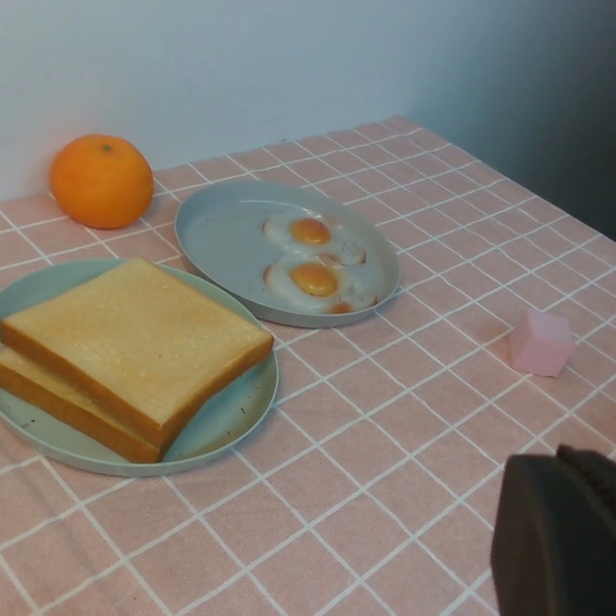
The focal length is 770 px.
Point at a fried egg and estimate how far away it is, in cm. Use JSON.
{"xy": [307, 236], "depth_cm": 73.6}
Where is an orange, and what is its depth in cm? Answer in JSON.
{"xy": [102, 176], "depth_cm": 62.9}
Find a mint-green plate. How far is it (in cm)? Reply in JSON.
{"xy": [232, 413], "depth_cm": 53.8}
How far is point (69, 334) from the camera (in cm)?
49.2
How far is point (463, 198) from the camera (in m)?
0.927
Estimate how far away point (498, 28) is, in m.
0.991
